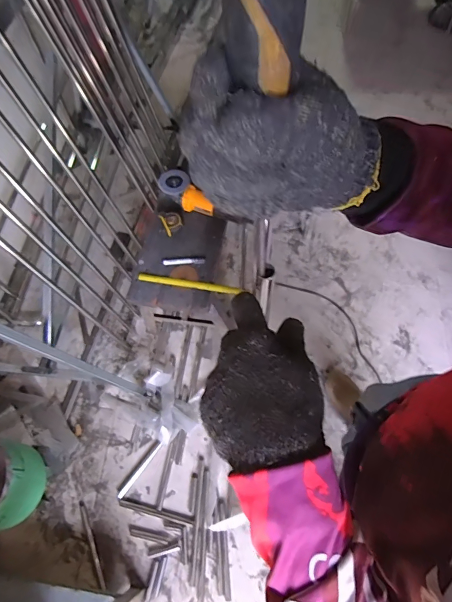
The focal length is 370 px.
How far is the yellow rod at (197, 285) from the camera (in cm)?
109.4
